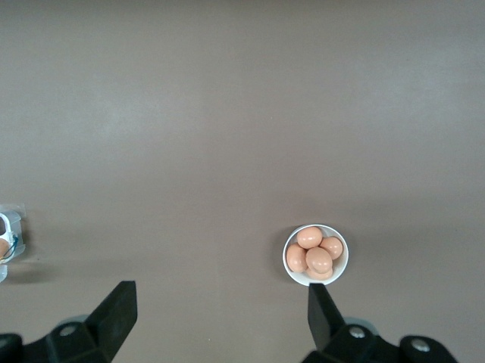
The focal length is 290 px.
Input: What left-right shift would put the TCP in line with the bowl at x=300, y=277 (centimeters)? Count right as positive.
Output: +11.7
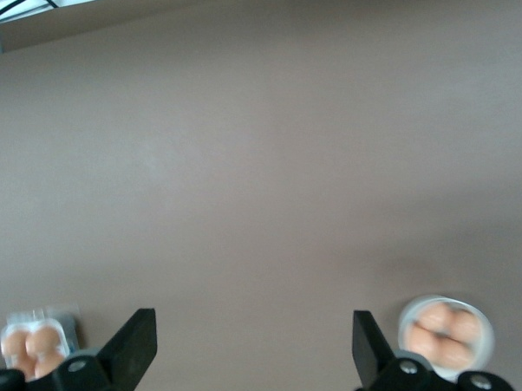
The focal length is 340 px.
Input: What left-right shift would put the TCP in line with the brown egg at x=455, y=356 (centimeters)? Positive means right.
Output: +25.0
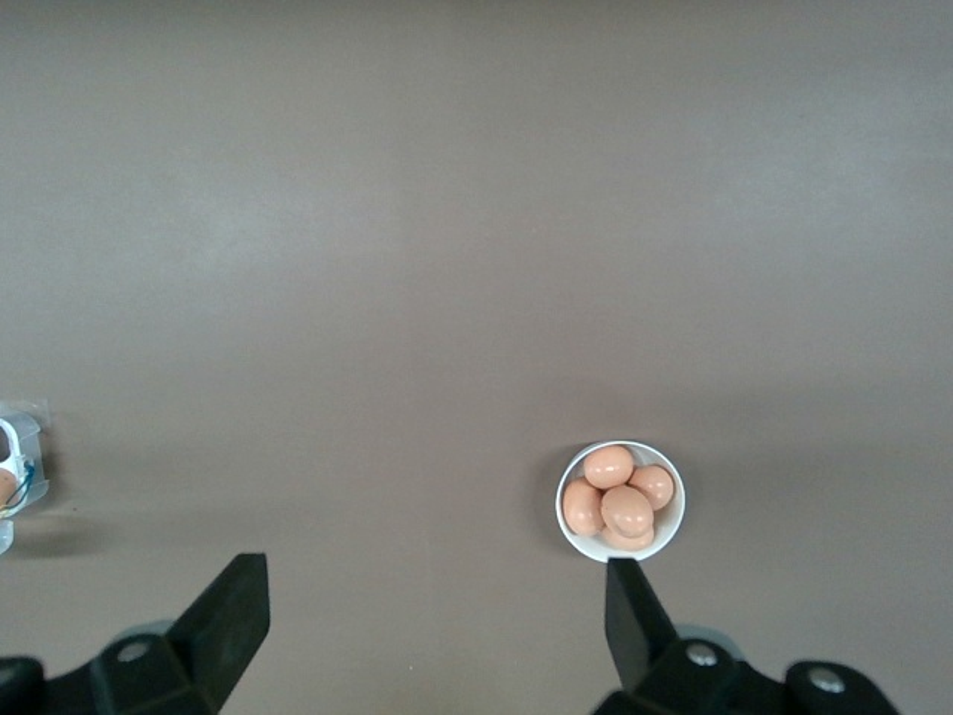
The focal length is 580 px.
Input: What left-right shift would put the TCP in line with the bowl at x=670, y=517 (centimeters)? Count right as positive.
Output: +19.1
